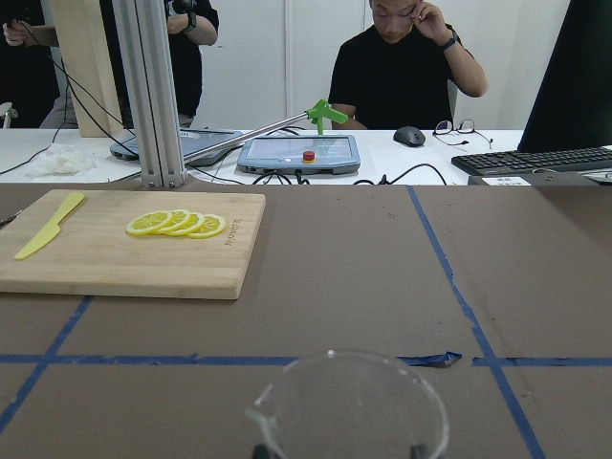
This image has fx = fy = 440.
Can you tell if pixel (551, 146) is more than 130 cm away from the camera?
No
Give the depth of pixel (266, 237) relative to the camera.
It's about 58.4 cm away.
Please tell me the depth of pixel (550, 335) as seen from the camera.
Around 42.2 cm.
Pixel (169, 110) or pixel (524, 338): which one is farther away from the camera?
It would be pixel (169, 110).
